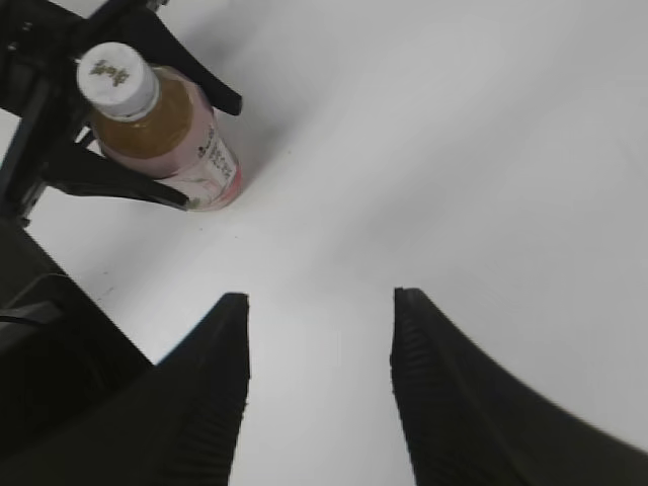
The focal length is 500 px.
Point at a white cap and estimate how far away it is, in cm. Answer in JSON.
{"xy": [117, 81], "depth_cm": 20.9}
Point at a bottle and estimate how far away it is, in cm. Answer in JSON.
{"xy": [154, 122], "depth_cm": 23.7}
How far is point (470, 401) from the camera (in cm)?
7.4
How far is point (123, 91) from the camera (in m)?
0.21
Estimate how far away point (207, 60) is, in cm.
44.4
